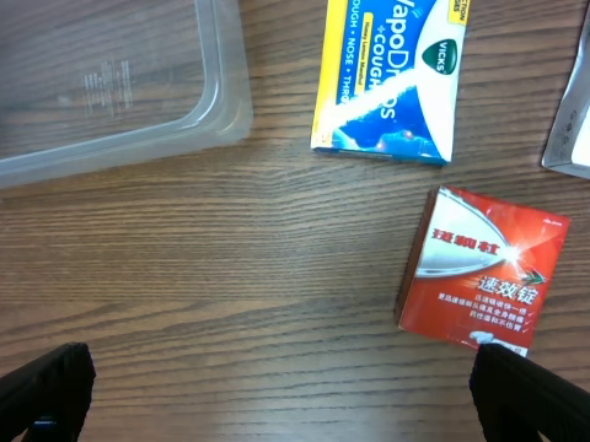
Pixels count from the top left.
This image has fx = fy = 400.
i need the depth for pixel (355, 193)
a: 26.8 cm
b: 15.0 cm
a: 26.8 cm
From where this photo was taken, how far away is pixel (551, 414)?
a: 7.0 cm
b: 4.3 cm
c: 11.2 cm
a: 7.0 cm
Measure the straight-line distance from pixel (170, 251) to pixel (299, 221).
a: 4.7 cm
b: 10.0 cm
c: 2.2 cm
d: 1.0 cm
b: 10.0 cm
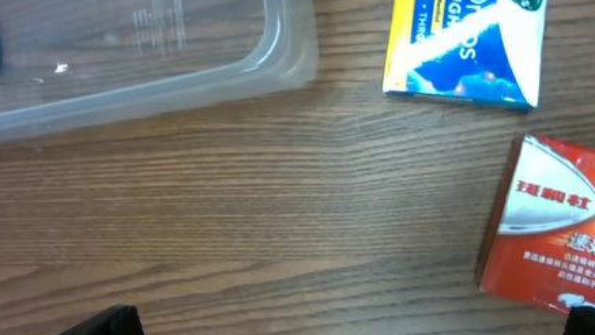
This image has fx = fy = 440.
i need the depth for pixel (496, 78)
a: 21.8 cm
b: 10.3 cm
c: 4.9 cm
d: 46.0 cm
a: 21.8 cm
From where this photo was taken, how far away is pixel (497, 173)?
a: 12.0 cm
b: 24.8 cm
b: 24.8 cm
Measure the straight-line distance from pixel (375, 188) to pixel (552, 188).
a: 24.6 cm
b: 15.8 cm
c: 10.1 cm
c: 10.1 cm
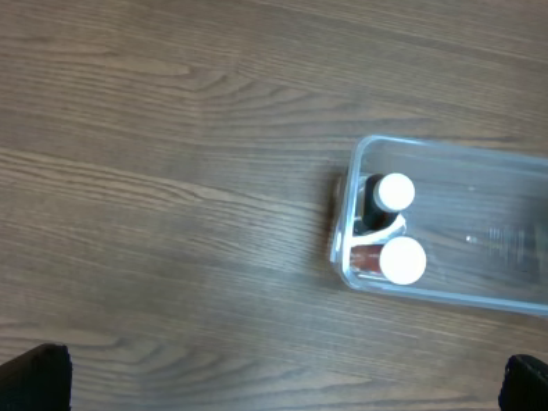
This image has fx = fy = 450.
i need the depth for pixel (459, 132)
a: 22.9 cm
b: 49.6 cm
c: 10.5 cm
b: 49.6 cm
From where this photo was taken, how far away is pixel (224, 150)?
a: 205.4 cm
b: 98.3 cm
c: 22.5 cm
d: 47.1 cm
d: 47.1 cm
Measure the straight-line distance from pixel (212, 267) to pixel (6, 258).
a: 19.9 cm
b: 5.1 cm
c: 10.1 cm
a: 19.9 cm
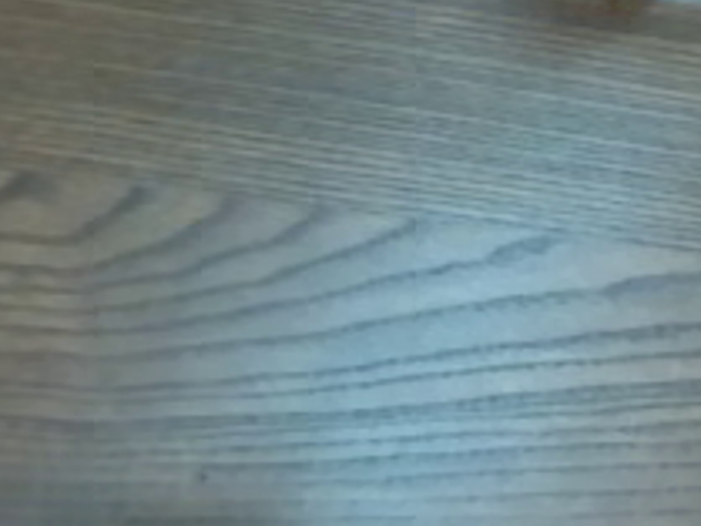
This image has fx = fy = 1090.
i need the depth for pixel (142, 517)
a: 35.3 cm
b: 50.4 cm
a: 35.3 cm
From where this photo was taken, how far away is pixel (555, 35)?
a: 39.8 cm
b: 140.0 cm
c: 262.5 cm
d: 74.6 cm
a: 39.8 cm
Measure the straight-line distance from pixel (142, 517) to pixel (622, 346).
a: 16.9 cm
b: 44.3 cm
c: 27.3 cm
a: 16.9 cm
